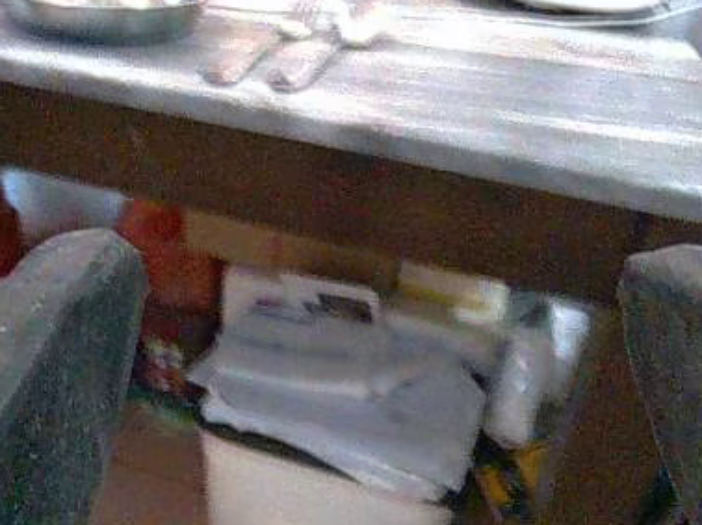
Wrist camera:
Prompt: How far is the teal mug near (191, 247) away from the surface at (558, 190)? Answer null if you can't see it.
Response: null

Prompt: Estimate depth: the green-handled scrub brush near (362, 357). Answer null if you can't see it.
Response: null

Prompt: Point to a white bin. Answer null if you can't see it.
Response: (322, 512)

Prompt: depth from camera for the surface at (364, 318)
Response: Approximately 1009 millimeters.

